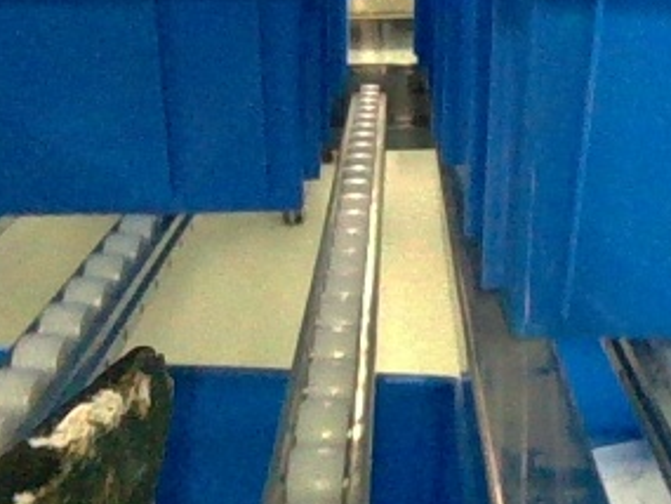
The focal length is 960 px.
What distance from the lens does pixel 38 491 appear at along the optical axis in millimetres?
82

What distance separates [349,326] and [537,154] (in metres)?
0.168

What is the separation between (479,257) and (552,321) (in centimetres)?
9.5

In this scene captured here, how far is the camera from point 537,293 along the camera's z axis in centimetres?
41.0

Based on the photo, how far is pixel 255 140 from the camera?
653 millimetres

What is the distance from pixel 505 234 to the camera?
1.387 feet

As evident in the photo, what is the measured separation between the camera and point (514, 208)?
0.403 m

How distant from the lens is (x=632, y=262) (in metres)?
0.401

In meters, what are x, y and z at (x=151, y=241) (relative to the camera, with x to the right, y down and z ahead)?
(-0.119, -0.008, 0.655)

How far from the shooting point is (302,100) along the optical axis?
0.648 meters

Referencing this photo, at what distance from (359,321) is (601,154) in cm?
18.7

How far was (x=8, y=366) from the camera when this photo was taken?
0.501 meters

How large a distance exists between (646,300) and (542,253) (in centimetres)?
5.3

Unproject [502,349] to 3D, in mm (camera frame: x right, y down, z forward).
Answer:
(73, 43, 414)

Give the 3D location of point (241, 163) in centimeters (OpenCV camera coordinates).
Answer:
(-6.2, -6.1, 66.0)

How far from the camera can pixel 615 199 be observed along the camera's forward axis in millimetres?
390
